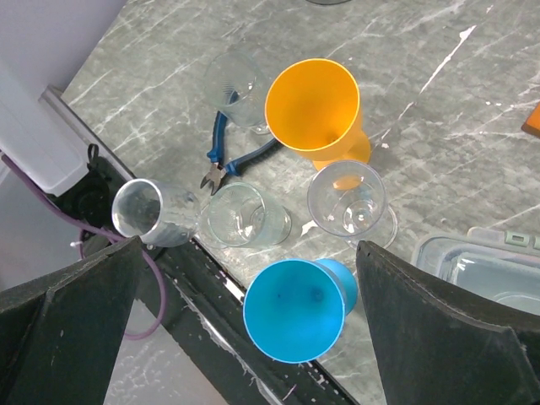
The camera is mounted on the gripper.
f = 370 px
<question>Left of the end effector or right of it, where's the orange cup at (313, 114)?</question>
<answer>To grasp the orange cup at (313, 114), the jaws have to slide right.</answer>
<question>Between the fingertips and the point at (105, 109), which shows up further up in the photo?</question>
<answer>The point at (105, 109) is further up in the photo.</answer>
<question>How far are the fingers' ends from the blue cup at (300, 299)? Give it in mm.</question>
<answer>Measured from the fingertips, the blue cup at (300, 299) is 265 millimetres away.</answer>
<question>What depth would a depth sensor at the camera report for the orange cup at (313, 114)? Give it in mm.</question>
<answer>Looking through the camera, the orange cup at (313, 114) is about 386 millimetres away.</answer>
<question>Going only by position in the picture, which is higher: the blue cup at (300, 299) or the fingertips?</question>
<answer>In the picture, the fingertips appear higher than the blue cup at (300, 299).</answer>
